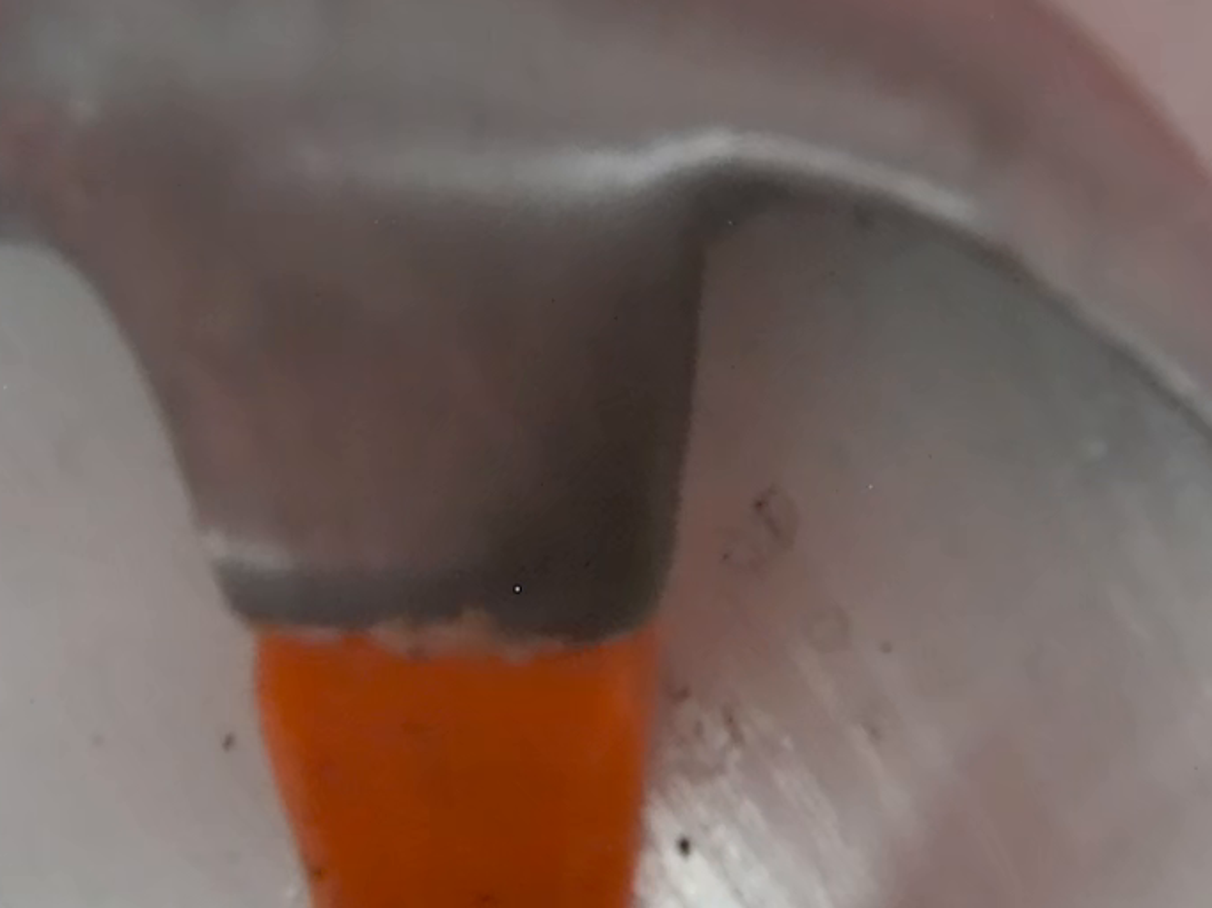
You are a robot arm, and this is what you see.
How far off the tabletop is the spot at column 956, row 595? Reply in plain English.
Relative to the tabletop, the height of the spot at column 956, row 595 is 0.0 cm.

